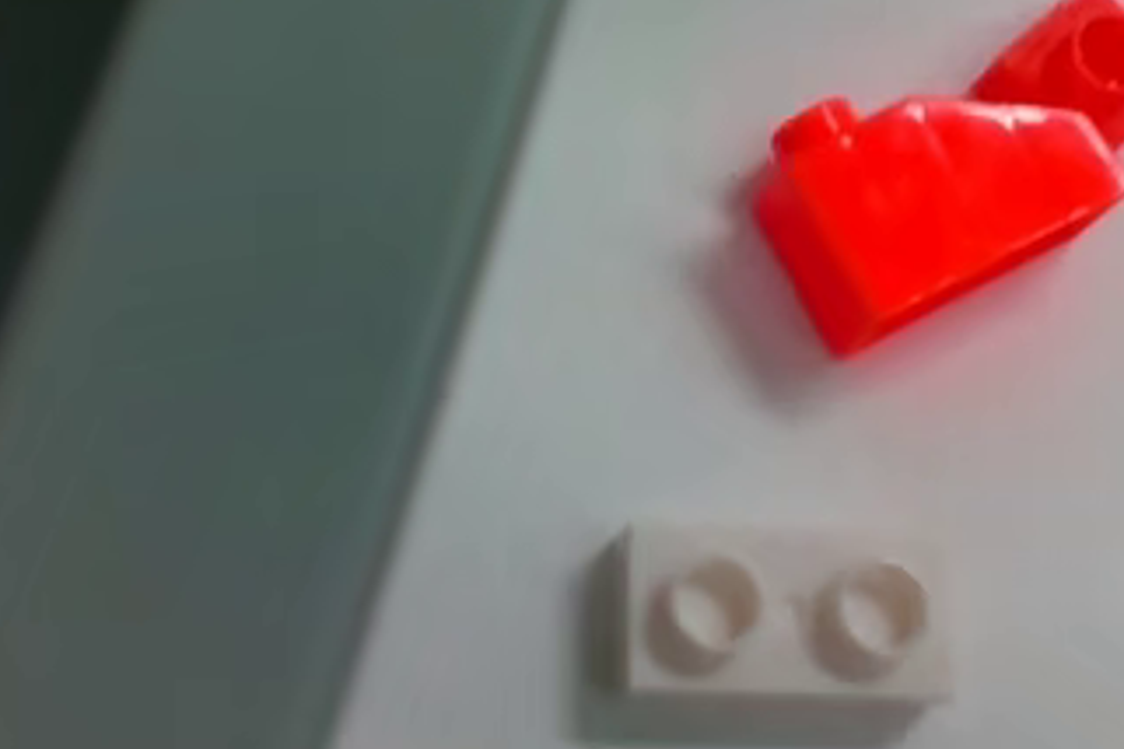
Prompt: In terms of the image's left and right, which way does the red block at (1097, 61) go to reach the white block at (737, 607)?
Response: left

Prompt: Direction in the image for moving the red block at (1097, 61) to the white block at (737, 607)? Answer up or down.
Response: down

Prompt: With an aperture of 32 millimeters, is the gripper too narrow for the white block at (737, 607)?
Response: no

